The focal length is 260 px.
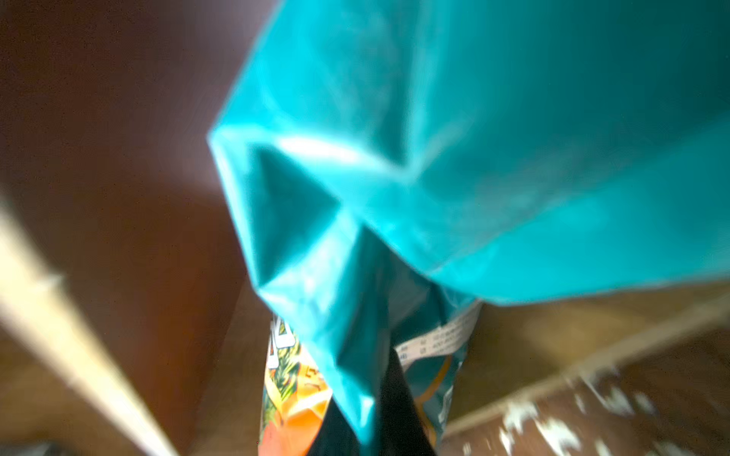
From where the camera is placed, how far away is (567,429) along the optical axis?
0.346ft

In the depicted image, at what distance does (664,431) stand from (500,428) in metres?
0.063

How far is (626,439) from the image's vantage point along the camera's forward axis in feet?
0.291

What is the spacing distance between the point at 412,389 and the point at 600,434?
0.234 ft

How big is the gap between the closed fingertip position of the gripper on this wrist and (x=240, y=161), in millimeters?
83

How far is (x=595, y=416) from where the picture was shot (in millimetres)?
97

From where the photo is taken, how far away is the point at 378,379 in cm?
6.5

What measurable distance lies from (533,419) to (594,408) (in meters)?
0.028

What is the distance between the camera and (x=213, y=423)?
18.0 cm

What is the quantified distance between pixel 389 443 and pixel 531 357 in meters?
0.084

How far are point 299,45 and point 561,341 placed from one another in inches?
5.02

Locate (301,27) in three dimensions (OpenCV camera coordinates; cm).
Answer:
(-1.2, -3.4, 4.8)

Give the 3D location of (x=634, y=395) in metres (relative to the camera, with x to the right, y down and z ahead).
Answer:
(0.093, 0.056, 0.088)

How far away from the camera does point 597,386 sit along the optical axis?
0.096 meters

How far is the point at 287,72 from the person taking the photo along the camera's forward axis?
0.156ft

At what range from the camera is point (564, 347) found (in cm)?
9.9

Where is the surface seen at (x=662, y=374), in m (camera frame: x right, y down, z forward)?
(0.096, 0.046, 0.082)

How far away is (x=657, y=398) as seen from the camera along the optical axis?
0.083m
